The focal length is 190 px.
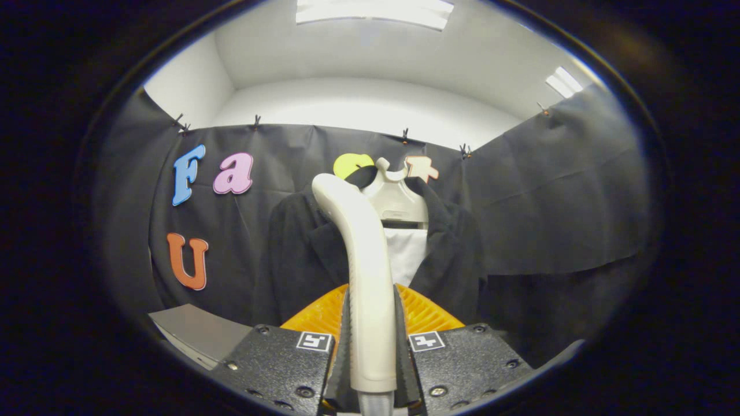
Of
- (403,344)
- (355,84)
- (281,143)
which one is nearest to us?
(403,344)

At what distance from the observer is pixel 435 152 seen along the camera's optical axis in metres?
0.956

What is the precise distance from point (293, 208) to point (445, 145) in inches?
42.02

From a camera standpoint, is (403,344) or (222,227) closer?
(403,344)

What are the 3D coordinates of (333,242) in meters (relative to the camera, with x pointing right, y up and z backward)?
(-0.053, -0.049, -0.233)

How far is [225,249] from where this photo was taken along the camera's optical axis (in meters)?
0.553

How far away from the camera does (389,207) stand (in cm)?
29.2

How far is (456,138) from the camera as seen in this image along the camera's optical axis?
1.124m

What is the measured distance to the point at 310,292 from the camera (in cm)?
21.6

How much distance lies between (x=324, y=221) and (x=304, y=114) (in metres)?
0.977

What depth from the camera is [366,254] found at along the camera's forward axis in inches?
4.74

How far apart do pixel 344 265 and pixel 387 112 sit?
1.177 meters

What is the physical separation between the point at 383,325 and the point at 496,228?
2.676 feet

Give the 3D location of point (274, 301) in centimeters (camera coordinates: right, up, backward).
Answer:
(-15.0, -15.8, -21.3)

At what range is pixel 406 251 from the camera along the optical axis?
25.9 centimetres

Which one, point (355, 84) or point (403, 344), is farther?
point (355, 84)

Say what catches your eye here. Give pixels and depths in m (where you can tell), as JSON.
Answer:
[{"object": "white shirt", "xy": [407, 254], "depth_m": 0.258}, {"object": "steamer handle", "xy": [361, 243]}, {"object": "pale hanger", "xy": [396, 199]}, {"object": "dark jacket", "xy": [301, 254], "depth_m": 0.235}]

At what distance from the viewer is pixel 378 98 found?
1120 mm
